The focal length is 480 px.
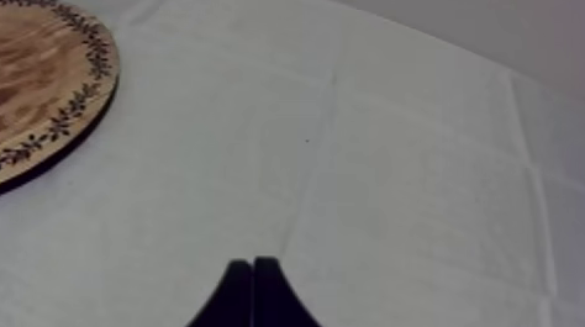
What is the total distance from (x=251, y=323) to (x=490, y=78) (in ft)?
1.868

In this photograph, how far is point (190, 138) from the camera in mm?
370

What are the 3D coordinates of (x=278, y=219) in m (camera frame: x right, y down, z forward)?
(-0.010, 0.039, 0.338)

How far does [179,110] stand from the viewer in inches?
15.43

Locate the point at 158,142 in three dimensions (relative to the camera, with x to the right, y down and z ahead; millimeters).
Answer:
(-103, -16, 360)

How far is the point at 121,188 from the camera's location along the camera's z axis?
1.050 feet

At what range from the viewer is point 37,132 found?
323mm

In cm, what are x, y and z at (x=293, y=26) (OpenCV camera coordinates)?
(0.1, -15.6, 53.3)

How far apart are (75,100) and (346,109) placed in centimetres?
24.2

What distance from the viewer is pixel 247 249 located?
1.019ft

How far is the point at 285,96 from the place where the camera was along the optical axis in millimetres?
439

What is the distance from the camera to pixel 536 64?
60.5 cm

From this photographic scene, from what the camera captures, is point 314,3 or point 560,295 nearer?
point 560,295

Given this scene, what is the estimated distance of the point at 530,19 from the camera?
57.4 centimetres

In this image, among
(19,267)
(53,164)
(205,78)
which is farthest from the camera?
(205,78)

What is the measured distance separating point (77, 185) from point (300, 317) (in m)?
0.274

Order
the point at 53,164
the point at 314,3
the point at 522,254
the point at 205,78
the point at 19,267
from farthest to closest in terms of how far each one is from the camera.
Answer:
the point at 314,3, the point at 205,78, the point at 522,254, the point at 53,164, the point at 19,267

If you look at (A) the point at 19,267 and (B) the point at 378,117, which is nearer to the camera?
(A) the point at 19,267

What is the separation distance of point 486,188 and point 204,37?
31.5cm

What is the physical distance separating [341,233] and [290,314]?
0.263 meters

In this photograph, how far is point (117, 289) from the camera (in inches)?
10.48

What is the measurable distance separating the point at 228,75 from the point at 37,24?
20.4 centimetres
